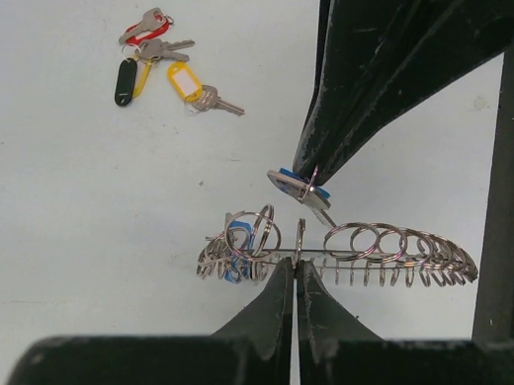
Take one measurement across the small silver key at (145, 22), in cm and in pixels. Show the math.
True span ≈ 4.6 cm
Endpoints: (123, 34), (163, 14)
Apparent span = √((163 - 123)² + (34 - 14)²) = 45 px
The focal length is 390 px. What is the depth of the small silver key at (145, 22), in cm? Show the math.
Depth = focal length · true span / apparent span = 390 · 4.6 / 45 = 39.9 cm
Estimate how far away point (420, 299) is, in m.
0.309
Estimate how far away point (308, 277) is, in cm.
12.2
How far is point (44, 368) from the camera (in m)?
0.033
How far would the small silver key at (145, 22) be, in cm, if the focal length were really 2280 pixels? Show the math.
Depth = focal length · true span / apparent span = 2280 · 4.6 / 45 = 233.1 cm
